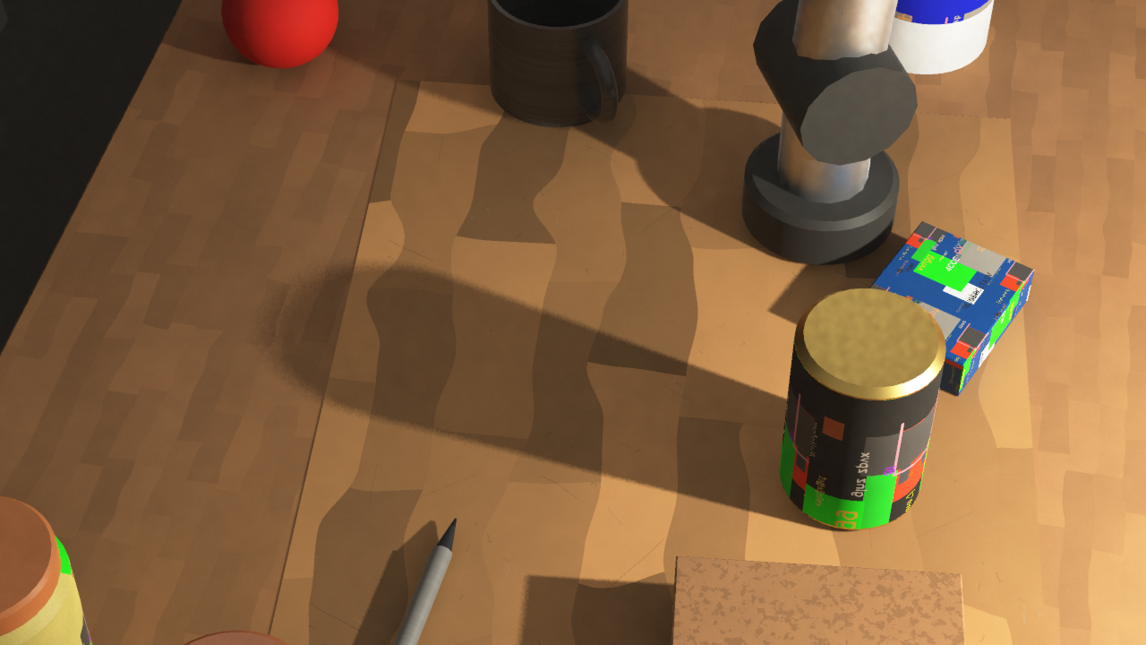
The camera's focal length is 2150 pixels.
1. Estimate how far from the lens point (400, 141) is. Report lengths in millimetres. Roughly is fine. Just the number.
1310
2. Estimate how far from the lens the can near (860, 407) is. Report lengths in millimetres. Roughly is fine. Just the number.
1034
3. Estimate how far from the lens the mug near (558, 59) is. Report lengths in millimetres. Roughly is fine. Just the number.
1280
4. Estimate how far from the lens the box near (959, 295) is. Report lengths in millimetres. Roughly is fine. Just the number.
1187
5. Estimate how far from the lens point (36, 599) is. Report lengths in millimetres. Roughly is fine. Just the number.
943
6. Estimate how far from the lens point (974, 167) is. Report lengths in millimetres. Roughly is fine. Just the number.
1297
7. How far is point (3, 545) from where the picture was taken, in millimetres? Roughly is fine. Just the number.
958
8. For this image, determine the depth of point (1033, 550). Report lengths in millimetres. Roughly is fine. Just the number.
1099
